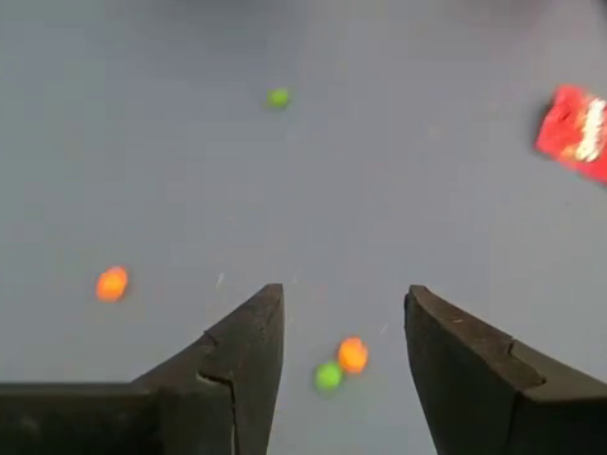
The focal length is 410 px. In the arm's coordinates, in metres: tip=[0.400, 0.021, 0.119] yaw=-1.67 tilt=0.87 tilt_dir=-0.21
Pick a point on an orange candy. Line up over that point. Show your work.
Orange candy: pixel (353, 353)
Spot straight below the gripper: (297, 376)
Gap right in the picture ≈ 0.030 m
Gap up in the picture ≈ 0.012 m
Picture right, in the arm's axes = (cos(yaw), sin(yaw)) = (cos(-1.67), sin(-1.67)) = (-0.099, -0.995)
Picture up, in the arm's axes = (-sin(yaw), cos(yaw)) = (0.995, -0.099)
Move = gap right × picture right + gap up × picture up = 0.030 × (-0.099, -0.995) + 0.012 × (0.995, -0.099) = (0.009, -0.031) m
New position = tip + move = (0.400, 0.021) + (0.009, -0.031) = (0.409, -0.010) m
Distance to move = √(0.009² + (-0.031)²) = 0.032 m
Lined up to begin with (within 0.02 m)? 0.032 ≥ 0.02, so no
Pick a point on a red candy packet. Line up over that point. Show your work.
Red candy packet: pixel (587, 130)
Spot straight below the gripper: (297, 376)
Gap right in the picture ≈ 0.234 m
Gap up in the picture ≈ 0.196 m
Picture right, in the arm's axes = (cos(yaw), sin(yaw)) = (cos(-1.67), sin(-1.67)) = (-0.099, -0.995)
Picture up, in the arm's axes = (-sin(yaw), cos(yaw)) = (0.995, -0.099)
Move = gap right × picture right + gap up × picture up = 0.234 × (-0.099, -0.995) + 0.196 × (0.995, -0.099) = (0.172, -0.252) m
New position = tip + move = (0.400, 0.021) + (0.172, -0.252) = (0.572, -0.231) m
Distance to move = √(0.172² + (-0.252)²) = 0.305 m
Lined up to begin with (within 0.02 m)? 0.305 ≥ 0.02, so no
